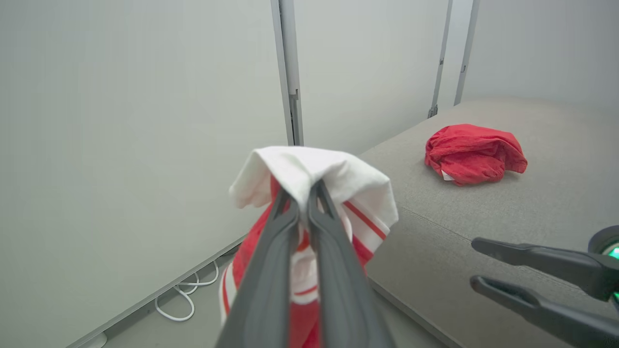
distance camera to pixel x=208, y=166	655 millimetres
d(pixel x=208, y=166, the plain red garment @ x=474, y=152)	647 millimetres
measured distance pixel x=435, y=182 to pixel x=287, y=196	497 millimetres
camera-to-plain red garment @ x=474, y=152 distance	481 millimetres
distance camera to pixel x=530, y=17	1047 millimetres
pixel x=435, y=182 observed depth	502 millimetres
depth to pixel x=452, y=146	487 millimetres
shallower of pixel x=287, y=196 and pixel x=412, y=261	pixel x=287, y=196
